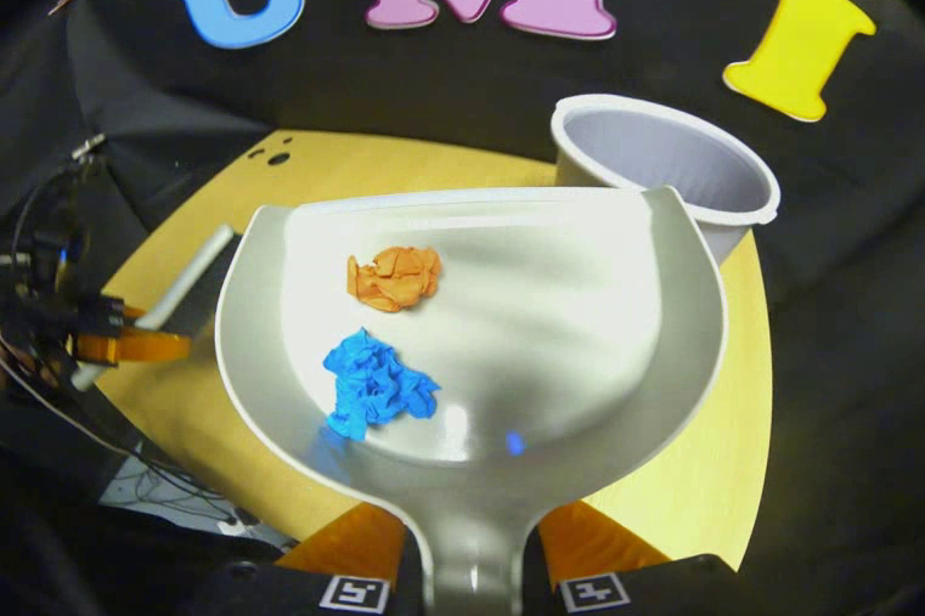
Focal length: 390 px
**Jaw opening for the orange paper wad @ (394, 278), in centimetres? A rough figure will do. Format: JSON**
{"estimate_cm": 4}

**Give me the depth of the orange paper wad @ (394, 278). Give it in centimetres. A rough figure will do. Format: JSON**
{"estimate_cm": 17}

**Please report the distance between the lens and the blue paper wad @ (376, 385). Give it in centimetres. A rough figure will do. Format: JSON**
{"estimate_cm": 16}

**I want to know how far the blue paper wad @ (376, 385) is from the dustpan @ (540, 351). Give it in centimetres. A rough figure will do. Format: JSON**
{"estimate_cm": 7}

